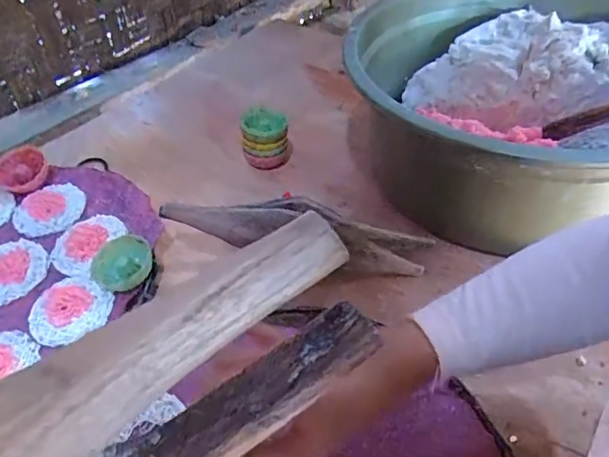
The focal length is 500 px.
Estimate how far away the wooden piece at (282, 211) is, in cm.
52.4
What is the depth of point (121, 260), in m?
0.492
